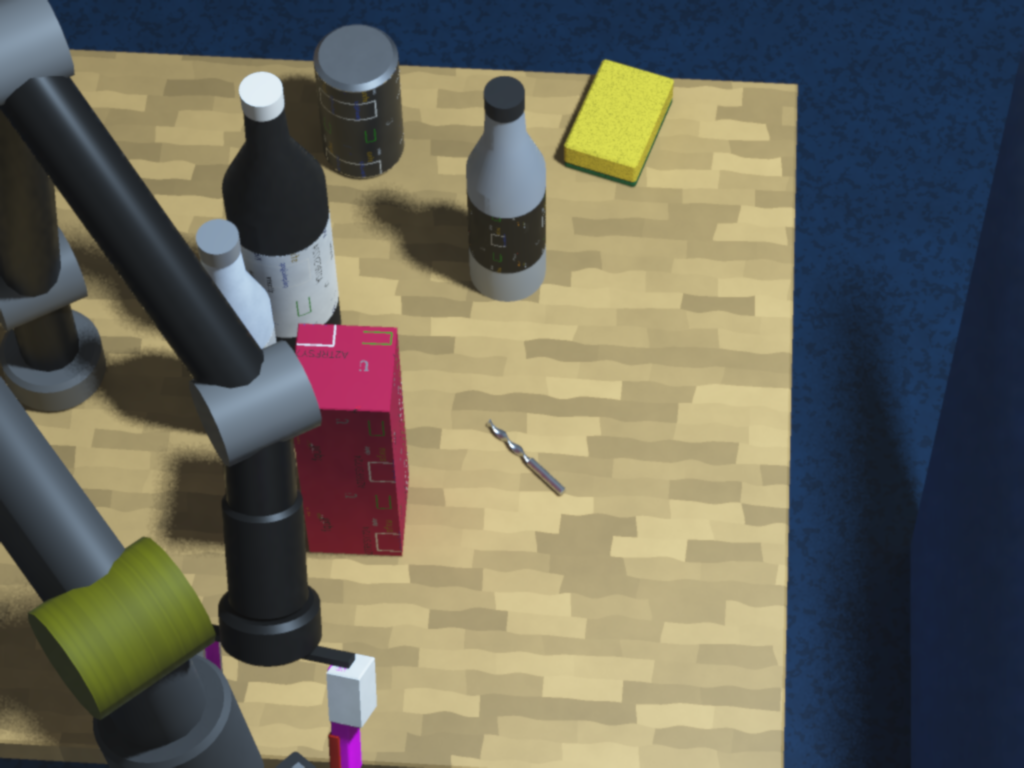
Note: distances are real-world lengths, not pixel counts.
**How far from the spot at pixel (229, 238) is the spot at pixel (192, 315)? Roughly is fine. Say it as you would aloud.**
Twenty-five centimetres.

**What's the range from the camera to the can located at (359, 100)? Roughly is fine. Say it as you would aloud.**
Two hundred twenty-six centimetres.

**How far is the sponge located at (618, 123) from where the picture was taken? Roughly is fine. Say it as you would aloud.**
Two hundred thirty-four centimetres.

